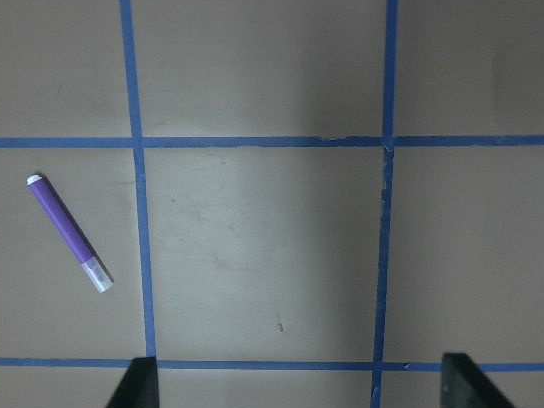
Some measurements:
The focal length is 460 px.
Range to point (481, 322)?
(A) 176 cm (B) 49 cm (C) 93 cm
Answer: B
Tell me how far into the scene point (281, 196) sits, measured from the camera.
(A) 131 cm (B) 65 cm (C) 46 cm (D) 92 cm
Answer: C
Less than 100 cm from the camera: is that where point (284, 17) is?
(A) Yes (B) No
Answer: A
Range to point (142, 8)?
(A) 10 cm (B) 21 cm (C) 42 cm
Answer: C
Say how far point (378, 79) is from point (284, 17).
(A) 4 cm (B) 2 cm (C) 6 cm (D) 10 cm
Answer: D
